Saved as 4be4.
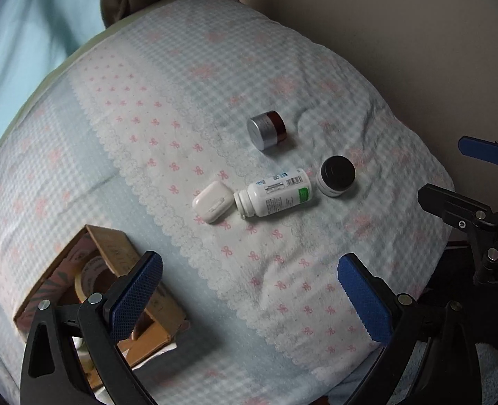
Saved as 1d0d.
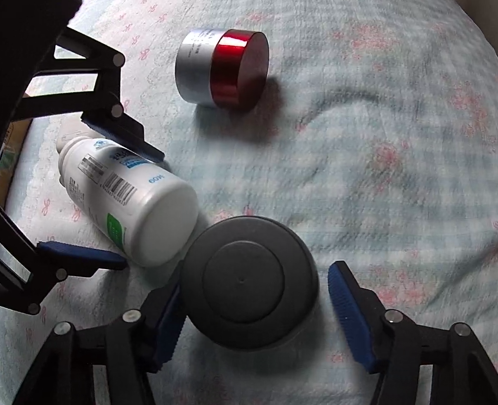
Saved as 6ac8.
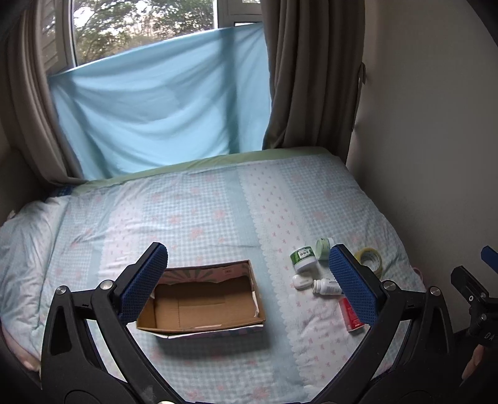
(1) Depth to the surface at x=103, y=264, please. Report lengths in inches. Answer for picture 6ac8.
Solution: Close to 20 inches.
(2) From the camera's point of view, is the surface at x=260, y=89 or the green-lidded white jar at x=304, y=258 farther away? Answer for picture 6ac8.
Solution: I'd go with the surface at x=260, y=89.
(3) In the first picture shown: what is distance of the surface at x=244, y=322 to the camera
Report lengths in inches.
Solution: 11 inches.
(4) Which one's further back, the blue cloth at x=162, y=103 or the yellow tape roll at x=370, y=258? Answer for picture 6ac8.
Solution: The more distant is the blue cloth.
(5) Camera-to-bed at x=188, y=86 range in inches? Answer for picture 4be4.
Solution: I'd say 13 inches.
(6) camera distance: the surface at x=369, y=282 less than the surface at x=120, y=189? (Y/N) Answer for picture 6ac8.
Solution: Y
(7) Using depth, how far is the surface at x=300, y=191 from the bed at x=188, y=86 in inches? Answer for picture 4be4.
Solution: About 11 inches, straight-line.
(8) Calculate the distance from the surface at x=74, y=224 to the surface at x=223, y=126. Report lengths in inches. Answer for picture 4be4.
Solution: They're about 13 inches apart.
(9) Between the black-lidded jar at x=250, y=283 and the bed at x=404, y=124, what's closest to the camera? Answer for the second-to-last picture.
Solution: That's the black-lidded jar.
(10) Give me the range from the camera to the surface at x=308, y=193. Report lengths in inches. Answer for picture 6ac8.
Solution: Maybe 29 inches.
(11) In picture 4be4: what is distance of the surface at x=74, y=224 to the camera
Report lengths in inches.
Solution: About 11 inches.
